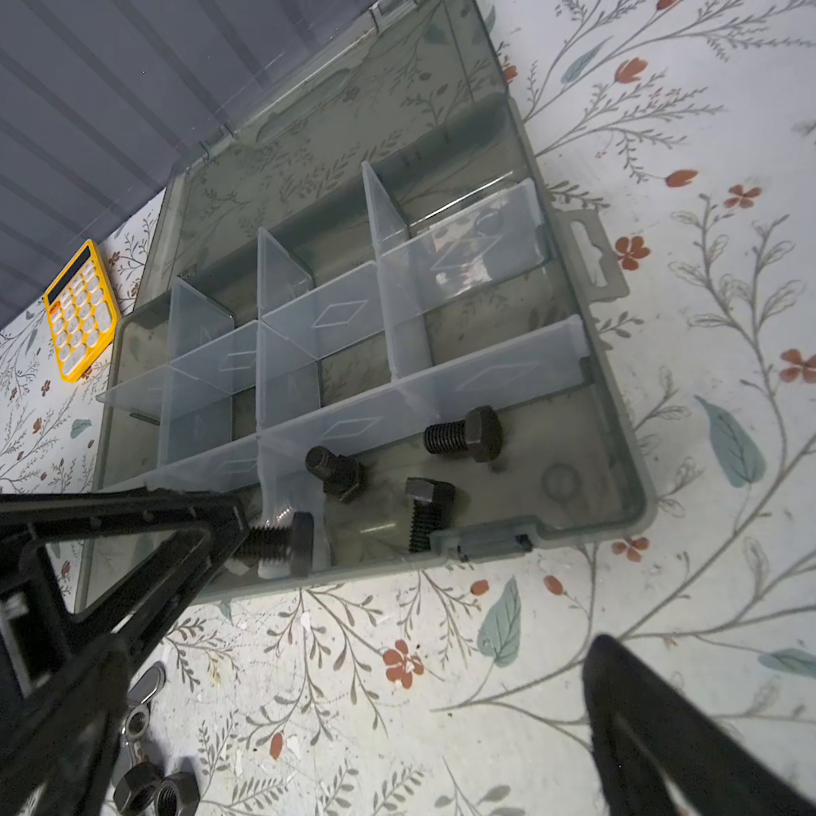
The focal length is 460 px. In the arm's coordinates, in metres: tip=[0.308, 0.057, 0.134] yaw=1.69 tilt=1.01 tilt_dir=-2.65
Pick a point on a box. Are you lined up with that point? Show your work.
Box: pixel (574, 453)
Going straight down, the gripper lands at: (503, 642)
Gap right in the image ≈ 0.042 m
Gap up in the image ≈ 0.068 m
Image right, in the arm's axes = (cos(yaw), sin(yaw)) = (cos(1.69), sin(1.69)) = (-0.119, 0.993)
Image up, in the arm's axes = (-sin(yaw), cos(yaw)) = (-0.993, -0.119)
Move = gap right × image right + gap up × image up = 0.042 × (-0.119, 0.993) + 0.068 × (-0.993, -0.119) = (-0.073, 0.034) m
Target = tip + move = (0.308, 0.057) + (-0.073, 0.034) = (0.235, 0.091) m
Distance to move = √((-0.073)² + 0.034²) = 0.081 m
Lined up (within 0.02 m)? 0.081 ≥ 0.02, so no
